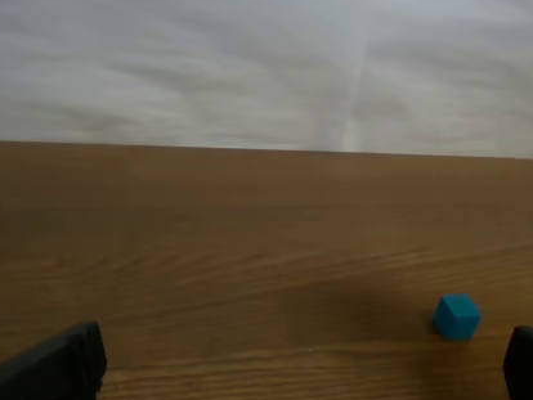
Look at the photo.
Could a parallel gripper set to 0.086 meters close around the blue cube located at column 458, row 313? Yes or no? yes
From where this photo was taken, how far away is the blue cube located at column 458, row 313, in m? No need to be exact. roughly 0.35 meters
